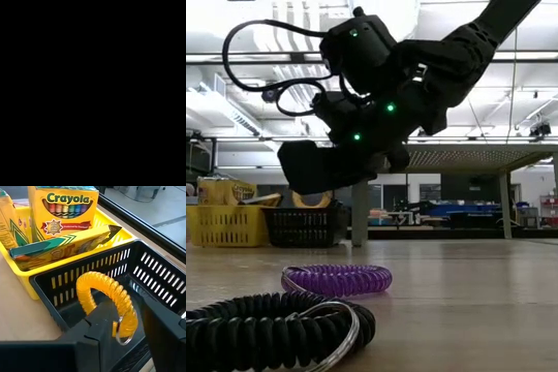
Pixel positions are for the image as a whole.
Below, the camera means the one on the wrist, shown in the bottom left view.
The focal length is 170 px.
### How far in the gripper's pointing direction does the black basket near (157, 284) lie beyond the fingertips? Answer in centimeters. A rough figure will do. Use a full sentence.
Looking down the gripper's axis, the fingertips are behind the black basket near (157, 284) by 11cm.

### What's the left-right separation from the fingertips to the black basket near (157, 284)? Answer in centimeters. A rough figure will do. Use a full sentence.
The side-to-side move that centers the gripper on the black basket near (157, 284) is 5cm to the right.

